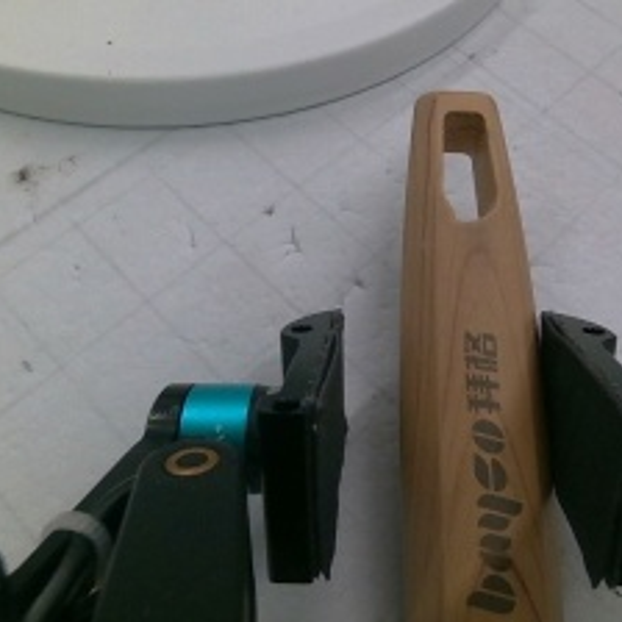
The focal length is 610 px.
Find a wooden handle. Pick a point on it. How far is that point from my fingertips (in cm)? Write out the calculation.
Where the fingertips would meet: at (434, 373), depth ≈ 11.4 cm
Wooden handle: at (478, 548), depth ≈ 8.1 cm
Forward = object depth - fingertip depth = 8.1 - 11.4 = -3.3 cm
Right of the fingertips ≈ 0.3 cm
Down from the fingertips ≈ 2.1 cm
Total distance = sqrt(forward^2 + right^2 + down^2) = sqrt((-3.3)^2 + 0.3^2 + 2.1^2) = 3.9 cm
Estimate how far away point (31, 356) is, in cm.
11.4
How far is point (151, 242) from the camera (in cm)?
12.5
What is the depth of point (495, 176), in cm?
10.9
